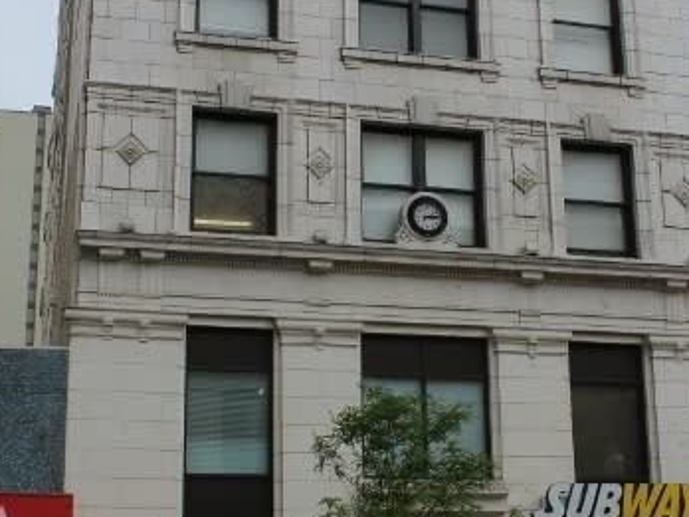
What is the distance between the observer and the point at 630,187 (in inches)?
1069

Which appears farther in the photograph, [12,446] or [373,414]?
[12,446]

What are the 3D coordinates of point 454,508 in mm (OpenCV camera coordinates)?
(1496, 3392, 18984)

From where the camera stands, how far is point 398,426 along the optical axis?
19.2 m

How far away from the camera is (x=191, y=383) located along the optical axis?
78.9ft

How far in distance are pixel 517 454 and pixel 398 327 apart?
309 centimetres

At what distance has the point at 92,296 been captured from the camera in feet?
77.3

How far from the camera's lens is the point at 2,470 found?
2265 cm

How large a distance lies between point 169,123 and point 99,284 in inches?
128

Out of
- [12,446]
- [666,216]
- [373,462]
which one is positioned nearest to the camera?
[373,462]

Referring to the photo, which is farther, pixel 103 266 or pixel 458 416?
pixel 103 266

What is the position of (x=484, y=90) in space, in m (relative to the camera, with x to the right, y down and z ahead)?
(2.69, -3.24, 26.77)

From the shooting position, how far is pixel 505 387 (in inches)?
986

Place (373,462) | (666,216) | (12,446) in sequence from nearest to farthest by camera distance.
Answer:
(373,462)
(12,446)
(666,216)

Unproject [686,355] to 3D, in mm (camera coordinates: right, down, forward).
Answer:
(6473, 1840, 26237)

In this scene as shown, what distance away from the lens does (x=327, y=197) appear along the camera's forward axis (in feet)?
82.9

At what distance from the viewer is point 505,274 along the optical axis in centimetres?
2554

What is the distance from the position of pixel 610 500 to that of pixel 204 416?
7.28 meters

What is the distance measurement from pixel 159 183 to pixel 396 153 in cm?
460

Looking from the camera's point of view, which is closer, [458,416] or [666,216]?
[458,416]

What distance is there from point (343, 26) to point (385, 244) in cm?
436

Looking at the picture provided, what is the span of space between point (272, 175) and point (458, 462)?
330 inches

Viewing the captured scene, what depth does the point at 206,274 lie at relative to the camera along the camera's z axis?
79.8ft
